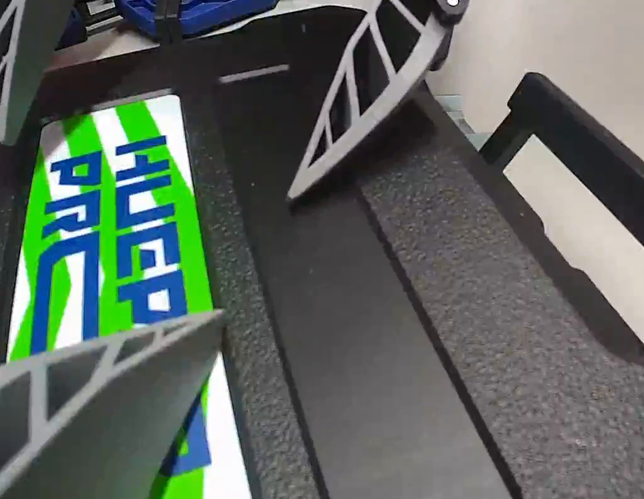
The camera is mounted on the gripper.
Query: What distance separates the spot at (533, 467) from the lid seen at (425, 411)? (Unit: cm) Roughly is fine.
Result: They're about 2 cm apart.
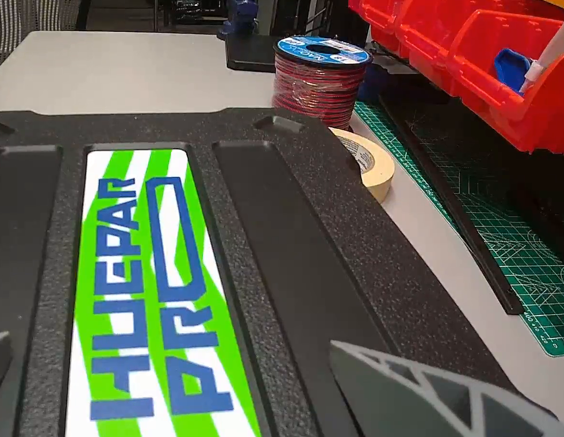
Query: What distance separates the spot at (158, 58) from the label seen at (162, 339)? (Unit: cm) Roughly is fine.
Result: They're about 63 cm apart.
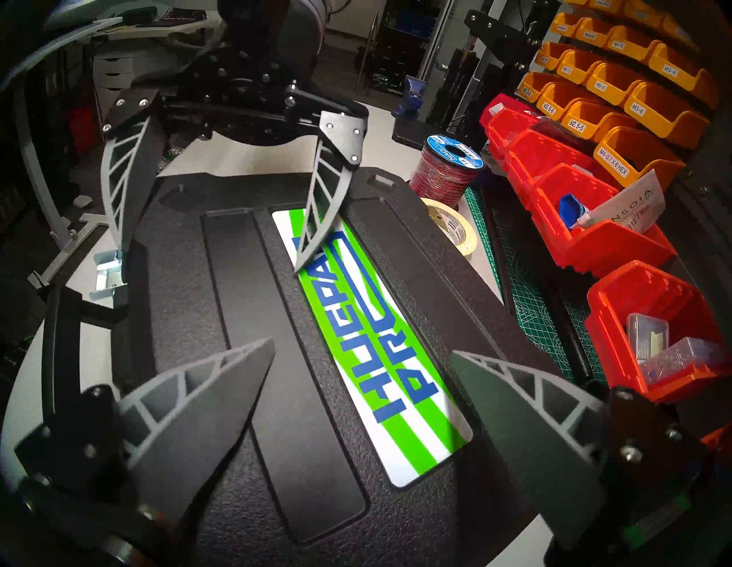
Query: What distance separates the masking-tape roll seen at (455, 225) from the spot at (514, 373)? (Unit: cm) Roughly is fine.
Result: They're about 33 cm apart.
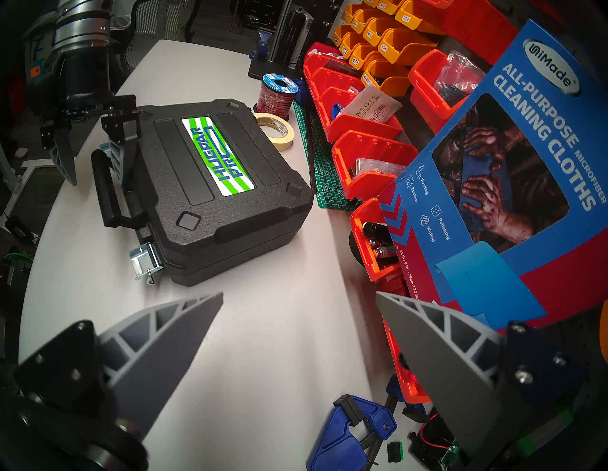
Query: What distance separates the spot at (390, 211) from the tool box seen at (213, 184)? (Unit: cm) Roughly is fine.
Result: They're about 21 cm apart.
